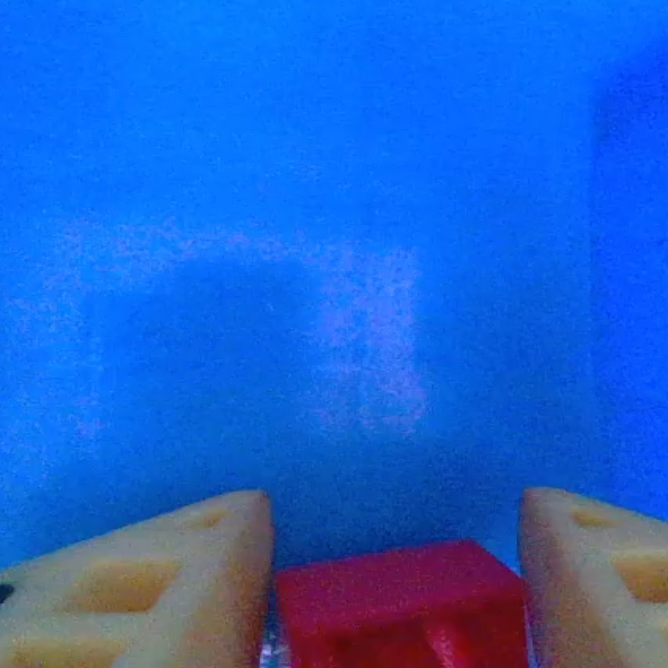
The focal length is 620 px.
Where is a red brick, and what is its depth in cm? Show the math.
Position in the image: (400, 605)
Edge pixels: (278, 604), (523, 604)
Span in pixels = 523 − 278 = 245 px
True span ≈ 3.3 cm
Distance from the camera = focal length × true span ÷ span in pixels = 620 × 3.3 ÷ 245 = 8.4 cm
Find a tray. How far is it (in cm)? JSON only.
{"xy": [347, 227], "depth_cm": 10.4}
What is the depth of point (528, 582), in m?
0.085
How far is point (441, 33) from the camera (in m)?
0.110
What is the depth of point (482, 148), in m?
0.111
